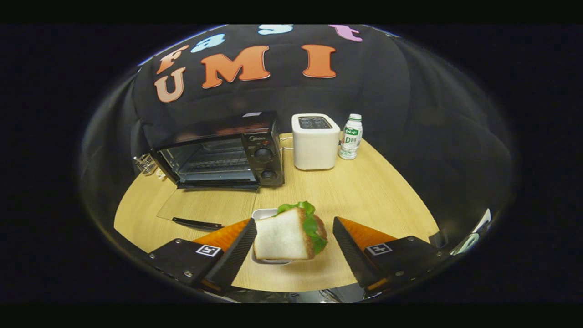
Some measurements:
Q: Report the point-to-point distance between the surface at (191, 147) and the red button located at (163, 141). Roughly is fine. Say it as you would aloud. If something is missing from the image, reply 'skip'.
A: skip
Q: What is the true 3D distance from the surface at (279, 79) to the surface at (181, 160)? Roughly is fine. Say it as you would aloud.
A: fifty-nine centimetres
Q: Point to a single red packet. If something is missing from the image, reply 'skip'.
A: skip
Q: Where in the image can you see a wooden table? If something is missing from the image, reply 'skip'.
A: (364, 191)
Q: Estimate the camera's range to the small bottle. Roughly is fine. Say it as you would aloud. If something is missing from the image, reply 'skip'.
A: forty-two centimetres
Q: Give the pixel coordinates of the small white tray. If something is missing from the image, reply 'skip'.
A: (263, 213)
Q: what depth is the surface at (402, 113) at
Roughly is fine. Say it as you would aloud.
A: sixty-six centimetres
